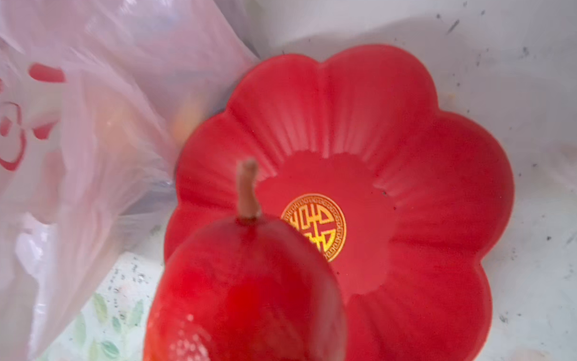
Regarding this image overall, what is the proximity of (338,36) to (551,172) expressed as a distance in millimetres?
185

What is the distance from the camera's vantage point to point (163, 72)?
232 mm

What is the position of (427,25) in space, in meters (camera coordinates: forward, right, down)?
(0.288, 0.103, -0.109)

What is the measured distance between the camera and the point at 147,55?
212 mm

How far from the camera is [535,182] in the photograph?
0.787 ft

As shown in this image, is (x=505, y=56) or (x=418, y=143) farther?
(x=505, y=56)

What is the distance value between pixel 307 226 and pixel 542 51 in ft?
0.623

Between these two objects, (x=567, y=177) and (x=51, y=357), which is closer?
(x=567, y=177)

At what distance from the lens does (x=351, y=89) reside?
258 mm

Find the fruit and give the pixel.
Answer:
(242, 343)

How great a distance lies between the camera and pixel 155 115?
0.240 meters

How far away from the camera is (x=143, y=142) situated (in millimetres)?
244

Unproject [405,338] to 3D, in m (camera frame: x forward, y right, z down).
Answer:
(0.213, 0.075, 0.097)

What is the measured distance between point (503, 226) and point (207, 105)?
0.752 feet

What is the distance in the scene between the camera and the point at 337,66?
254 millimetres

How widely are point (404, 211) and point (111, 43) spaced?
0.227 metres

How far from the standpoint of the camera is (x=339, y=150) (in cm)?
28.8

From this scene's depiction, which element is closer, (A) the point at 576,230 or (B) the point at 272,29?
(A) the point at 576,230

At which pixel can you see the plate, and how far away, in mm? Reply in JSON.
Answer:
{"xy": [428, 230], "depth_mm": 232}
